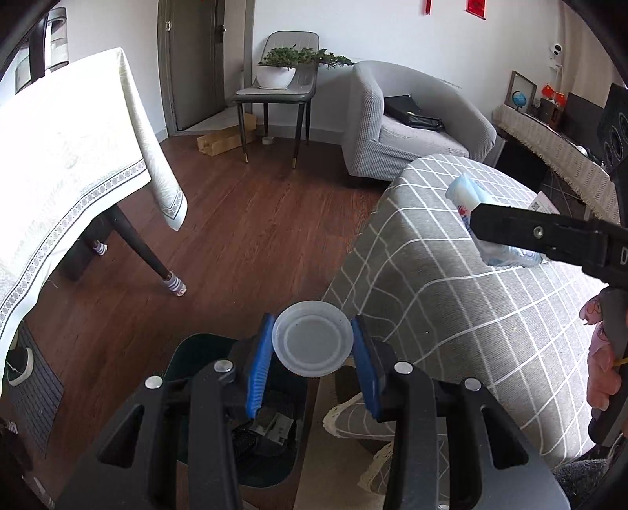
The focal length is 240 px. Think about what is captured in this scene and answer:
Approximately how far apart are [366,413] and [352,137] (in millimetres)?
1088

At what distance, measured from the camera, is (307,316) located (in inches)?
4.76

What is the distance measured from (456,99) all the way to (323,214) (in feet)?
3.322

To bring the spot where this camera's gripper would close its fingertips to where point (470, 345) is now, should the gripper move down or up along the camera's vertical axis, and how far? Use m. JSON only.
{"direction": "down", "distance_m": 0.018}

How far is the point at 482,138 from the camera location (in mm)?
817

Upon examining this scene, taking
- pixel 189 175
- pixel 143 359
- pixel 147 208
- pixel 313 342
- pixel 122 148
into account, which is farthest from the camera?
pixel 189 175

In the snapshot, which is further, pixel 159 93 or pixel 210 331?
pixel 159 93

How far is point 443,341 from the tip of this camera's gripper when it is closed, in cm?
8.6

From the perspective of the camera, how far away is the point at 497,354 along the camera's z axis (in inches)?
4.49

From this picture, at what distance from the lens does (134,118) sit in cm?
28.8

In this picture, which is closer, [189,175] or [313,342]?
[313,342]

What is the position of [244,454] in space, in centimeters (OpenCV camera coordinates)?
(-16.0, 46.0, 41.6)

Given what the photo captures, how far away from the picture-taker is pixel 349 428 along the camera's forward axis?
209 mm

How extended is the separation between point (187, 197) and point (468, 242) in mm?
1201

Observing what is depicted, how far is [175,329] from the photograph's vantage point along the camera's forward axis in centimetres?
62.4

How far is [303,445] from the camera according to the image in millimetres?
456

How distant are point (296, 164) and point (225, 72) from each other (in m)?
1.856

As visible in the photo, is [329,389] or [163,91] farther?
[163,91]

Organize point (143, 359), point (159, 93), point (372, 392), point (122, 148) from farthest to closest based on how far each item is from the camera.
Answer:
point (159, 93), point (143, 359), point (122, 148), point (372, 392)

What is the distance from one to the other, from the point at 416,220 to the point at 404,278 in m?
0.057

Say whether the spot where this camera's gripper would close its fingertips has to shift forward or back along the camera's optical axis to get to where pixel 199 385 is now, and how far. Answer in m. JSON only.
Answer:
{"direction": "back", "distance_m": 0.066}

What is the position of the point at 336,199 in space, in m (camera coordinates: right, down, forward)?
(0.117, -0.284, 1.103)

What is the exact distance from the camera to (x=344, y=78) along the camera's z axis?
1.195 metres

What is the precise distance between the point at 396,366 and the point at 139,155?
18.92 inches

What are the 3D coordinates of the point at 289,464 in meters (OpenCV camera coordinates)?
(-0.053, 0.481, 0.413)

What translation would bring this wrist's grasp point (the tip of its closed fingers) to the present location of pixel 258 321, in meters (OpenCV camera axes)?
(-0.155, 0.143, 0.547)

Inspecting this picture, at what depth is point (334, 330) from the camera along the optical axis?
119mm
